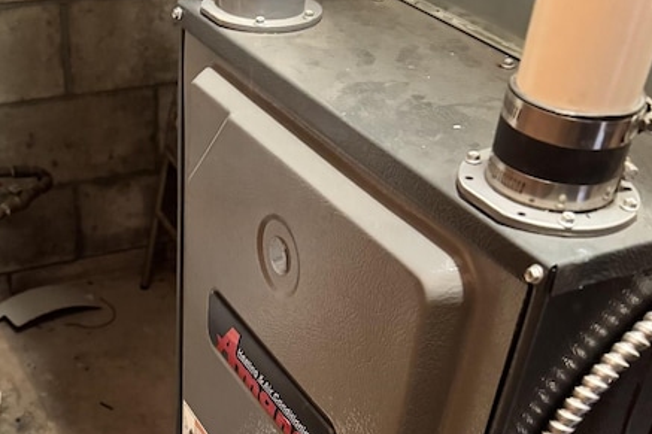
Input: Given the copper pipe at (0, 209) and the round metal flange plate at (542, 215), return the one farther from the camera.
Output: the copper pipe
